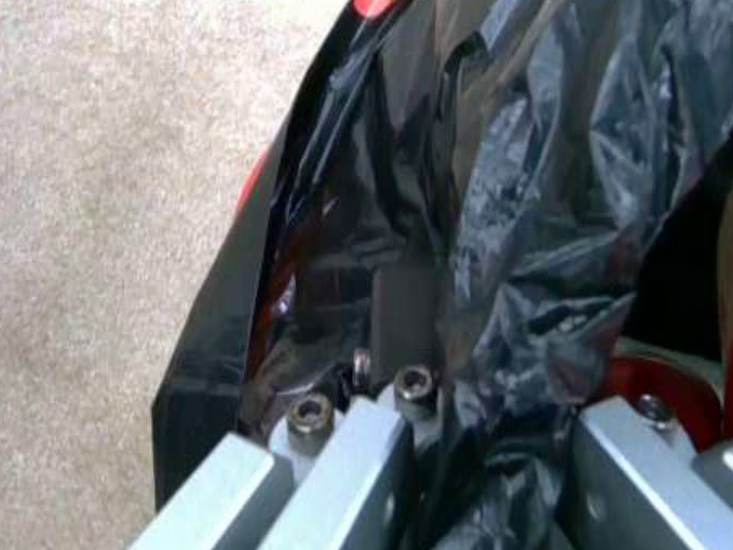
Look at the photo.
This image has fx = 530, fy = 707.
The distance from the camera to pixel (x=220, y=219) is 0.458 meters.
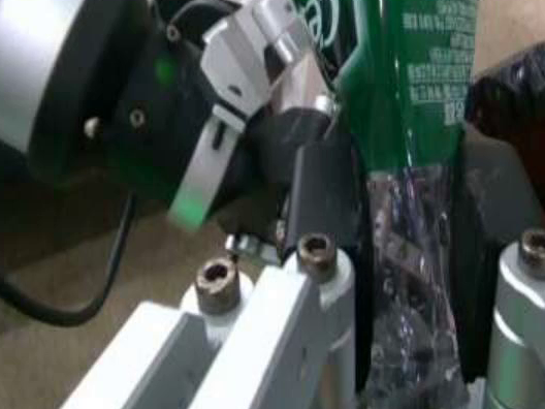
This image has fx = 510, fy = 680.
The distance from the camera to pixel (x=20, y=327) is 0.834 meters.
